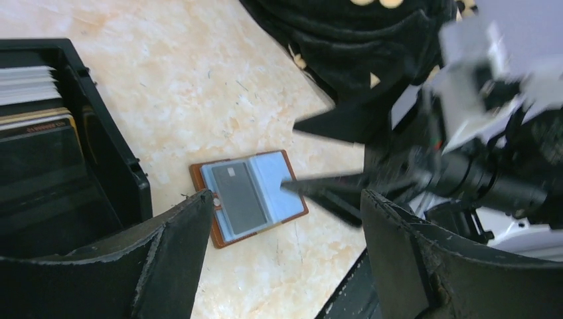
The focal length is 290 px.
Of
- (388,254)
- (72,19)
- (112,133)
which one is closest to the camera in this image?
(388,254)

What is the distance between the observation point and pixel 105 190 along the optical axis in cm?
27.1

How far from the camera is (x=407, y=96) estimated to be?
0.829ft

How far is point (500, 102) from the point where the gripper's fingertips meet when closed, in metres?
0.133

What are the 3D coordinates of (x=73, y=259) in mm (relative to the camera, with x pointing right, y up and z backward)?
(-47, -22, -63)

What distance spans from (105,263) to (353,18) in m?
0.553

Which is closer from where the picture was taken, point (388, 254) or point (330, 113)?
point (388, 254)

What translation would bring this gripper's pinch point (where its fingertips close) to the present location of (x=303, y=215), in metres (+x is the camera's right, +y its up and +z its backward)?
(0.026, -0.063, -0.276)

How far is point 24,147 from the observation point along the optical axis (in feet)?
0.734

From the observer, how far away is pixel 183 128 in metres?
0.359

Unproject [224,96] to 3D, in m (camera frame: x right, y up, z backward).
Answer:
(-0.091, 0.093, -0.422)

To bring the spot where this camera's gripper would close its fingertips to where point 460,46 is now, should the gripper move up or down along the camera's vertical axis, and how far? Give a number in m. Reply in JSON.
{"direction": "up", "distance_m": 0.085}

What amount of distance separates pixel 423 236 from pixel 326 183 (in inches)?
5.68

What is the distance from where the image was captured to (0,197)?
222 mm

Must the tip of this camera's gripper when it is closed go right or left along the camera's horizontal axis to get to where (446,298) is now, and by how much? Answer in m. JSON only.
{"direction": "right", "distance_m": 0.039}

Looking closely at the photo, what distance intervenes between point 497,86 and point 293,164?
1.059 ft

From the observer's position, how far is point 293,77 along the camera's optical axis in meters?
0.554

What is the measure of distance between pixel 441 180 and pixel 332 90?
402 mm

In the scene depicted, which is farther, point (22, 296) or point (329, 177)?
point (329, 177)

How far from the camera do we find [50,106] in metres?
0.234

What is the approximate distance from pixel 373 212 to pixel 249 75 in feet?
1.306

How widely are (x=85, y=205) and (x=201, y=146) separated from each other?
141 mm

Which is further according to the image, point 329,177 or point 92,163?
point 92,163

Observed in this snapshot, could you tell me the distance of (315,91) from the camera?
58.1 centimetres

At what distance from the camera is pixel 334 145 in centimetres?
54.8

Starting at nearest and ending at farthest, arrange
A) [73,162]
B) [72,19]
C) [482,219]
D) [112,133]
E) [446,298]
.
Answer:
1. [446,298]
2. [112,133]
3. [73,162]
4. [72,19]
5. [482,219]

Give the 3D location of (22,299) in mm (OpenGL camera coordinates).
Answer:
(-43, -23, -46)
